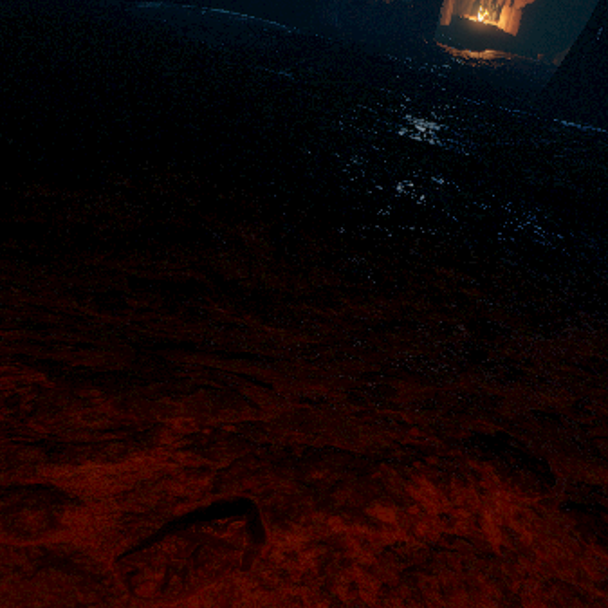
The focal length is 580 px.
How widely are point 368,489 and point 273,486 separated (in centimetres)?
18

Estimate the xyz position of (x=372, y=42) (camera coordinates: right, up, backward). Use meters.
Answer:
(1.30, 4.51, -10.54)

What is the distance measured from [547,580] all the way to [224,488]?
0.62 m

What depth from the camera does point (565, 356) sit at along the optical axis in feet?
6.18

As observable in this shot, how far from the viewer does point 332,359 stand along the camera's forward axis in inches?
61.5

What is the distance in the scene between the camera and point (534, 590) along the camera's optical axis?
3.13 ft

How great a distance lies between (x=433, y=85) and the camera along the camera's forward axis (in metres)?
6.91

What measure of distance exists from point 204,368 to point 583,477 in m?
0.96

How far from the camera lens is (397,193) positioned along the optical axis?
289cm

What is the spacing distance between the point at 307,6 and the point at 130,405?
31.9 ft

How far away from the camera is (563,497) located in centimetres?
121

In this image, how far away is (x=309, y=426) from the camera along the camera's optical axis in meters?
1.21

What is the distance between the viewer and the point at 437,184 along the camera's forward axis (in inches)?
126

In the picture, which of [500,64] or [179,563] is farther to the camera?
[500,64]

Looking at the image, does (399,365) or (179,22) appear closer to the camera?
(399,365)

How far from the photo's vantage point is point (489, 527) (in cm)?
105

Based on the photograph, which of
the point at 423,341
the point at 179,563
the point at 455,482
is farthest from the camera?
the point at 423,341

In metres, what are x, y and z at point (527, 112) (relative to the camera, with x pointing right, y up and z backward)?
(2.62, 2.18, -6.59)

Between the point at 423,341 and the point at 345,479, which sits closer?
the point at 345,479

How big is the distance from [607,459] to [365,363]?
703mm

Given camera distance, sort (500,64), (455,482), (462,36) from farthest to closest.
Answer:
(462,36) > (500,64) > (455,482)

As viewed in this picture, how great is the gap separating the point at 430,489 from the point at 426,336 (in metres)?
0.82

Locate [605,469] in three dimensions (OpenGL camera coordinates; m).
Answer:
(0.78, -0.43, -1.36)
